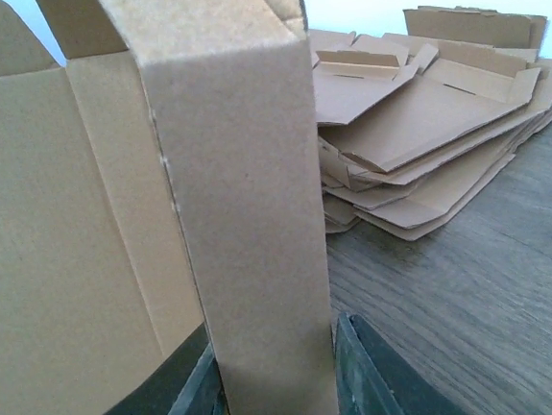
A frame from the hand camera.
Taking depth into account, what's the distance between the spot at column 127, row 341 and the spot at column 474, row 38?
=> Approximately 56.0cm.
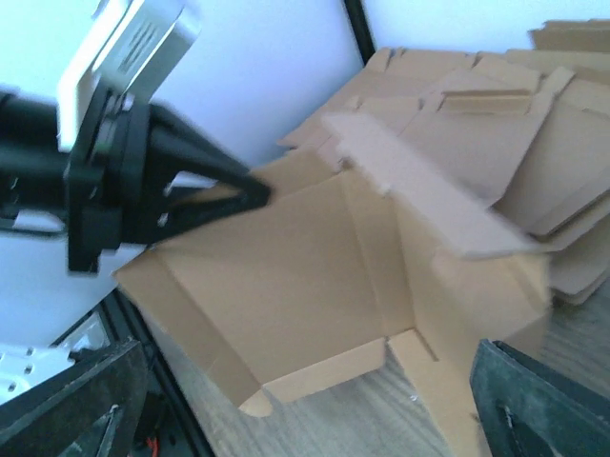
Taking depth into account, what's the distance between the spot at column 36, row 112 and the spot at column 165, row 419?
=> Approximately 43.1cm.
